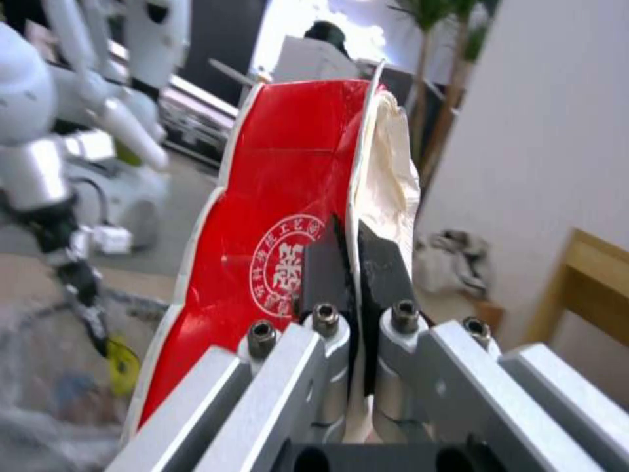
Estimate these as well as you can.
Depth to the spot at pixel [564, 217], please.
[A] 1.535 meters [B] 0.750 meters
[A] 1.535 meters
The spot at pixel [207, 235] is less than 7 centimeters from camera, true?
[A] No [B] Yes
[A] No
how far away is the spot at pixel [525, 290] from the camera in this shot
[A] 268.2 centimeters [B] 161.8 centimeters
[B] 161.8 centimeters
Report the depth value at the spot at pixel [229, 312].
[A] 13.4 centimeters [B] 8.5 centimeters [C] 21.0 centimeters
[A] 13.4 centimeters
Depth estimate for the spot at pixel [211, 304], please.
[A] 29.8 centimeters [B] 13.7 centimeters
[B] 13.7 centimeters
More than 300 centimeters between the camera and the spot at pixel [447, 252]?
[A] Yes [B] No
[B] No
